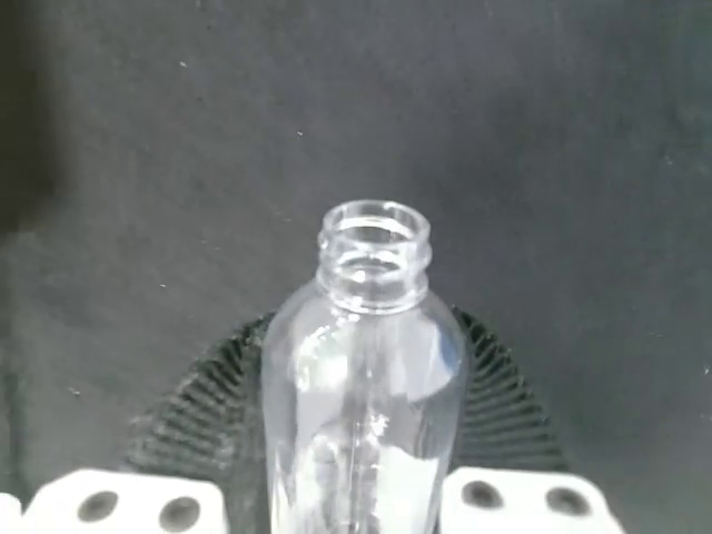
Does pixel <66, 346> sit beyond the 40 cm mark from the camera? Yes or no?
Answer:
no
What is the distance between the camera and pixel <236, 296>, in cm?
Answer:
19.0 cm
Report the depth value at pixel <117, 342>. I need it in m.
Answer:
0.190 m
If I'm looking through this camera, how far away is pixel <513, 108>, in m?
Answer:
0.184 m
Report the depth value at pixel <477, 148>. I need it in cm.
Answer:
18.5 cm
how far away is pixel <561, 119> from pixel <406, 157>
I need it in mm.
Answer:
58 mm
